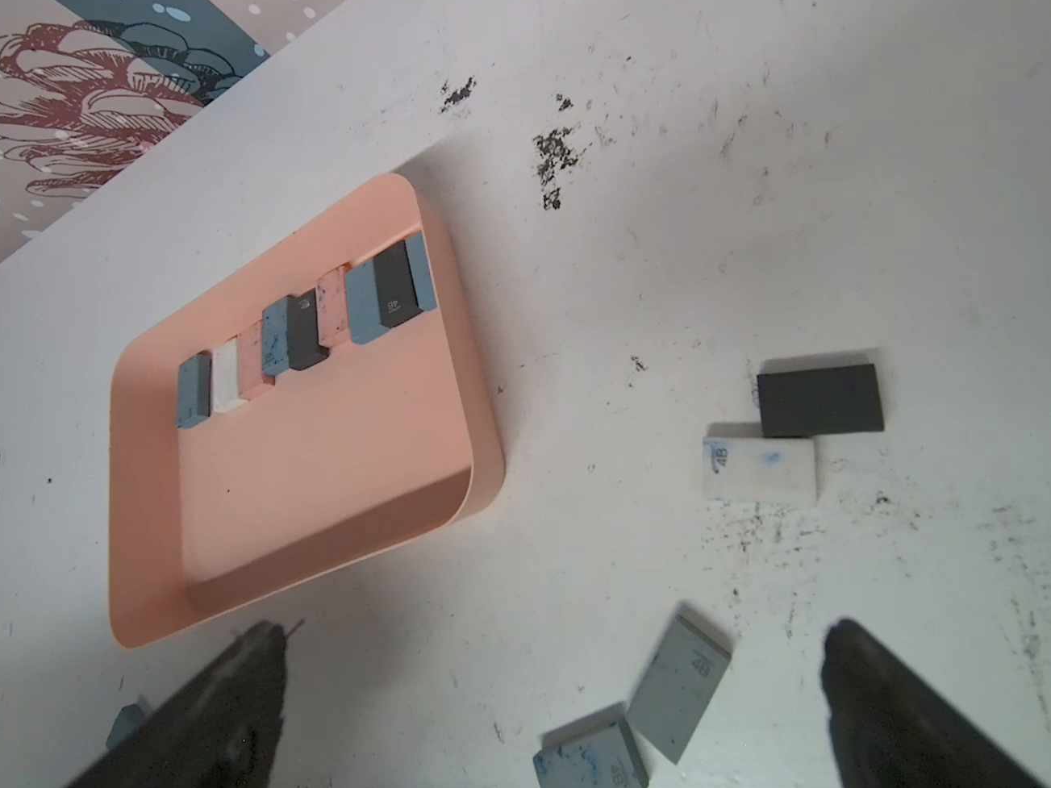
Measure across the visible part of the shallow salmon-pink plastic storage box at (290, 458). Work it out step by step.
Actual size ≈ 18.7 cm
Opposite edges: (221, 282), (334, 569)
Size in pixels = √((334 - 221)² + (569 - 282)²) = 308 px
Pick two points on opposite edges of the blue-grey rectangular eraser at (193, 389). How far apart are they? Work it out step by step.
Actual size ≈ 4.7 cm
Opposite edges: (193, 425), (194, 356)
Size in pixels = √((194 - 193)² + (425 - 356)²) = 69 px
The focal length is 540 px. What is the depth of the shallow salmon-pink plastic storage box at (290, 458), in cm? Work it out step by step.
Distance from the camera = focal length · actual size / size in pixels = 540 · 18.7 / 308 = 32.8 cm
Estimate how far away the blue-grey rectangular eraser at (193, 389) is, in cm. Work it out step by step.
Distance from the camera = focal length · actual size / size in pixels = 540 · 4.7 / 69 = 36.8 cm
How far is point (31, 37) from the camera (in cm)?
43.3
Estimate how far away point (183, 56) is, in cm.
47.0
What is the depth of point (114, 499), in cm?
35.2
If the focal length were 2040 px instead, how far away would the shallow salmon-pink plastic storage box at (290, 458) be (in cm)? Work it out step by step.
Distance from the camera = focal length · actual size / size in pixels = 2040 · 18.7 / 308 = 123.9 cm
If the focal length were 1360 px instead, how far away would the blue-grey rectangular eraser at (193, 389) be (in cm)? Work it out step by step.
Distance from the camera = focal length · actual size / size in pixels = 1360 · 4.7 / 69 = 92.6 cm
